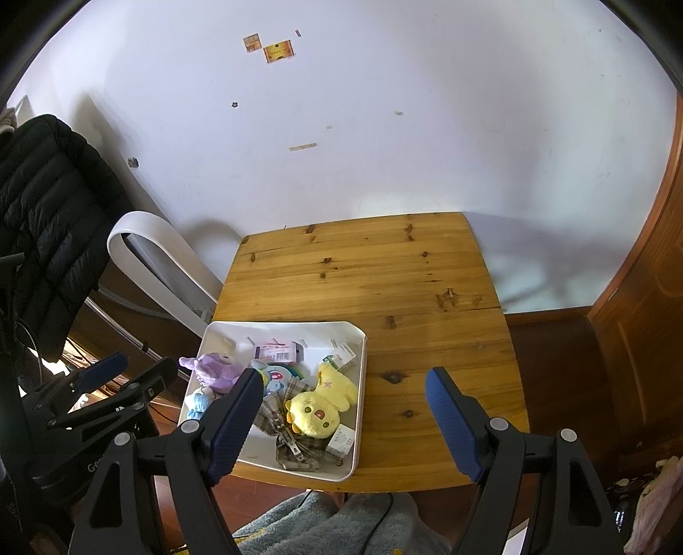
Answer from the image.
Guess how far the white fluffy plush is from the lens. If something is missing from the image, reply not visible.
not visible
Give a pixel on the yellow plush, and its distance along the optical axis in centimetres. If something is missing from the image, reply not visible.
(318, 410), 34.3cm
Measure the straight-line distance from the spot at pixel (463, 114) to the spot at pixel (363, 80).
approx. 23.3cm
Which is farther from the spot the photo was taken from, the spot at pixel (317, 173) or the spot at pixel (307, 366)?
the spot at pixel (317, 173)
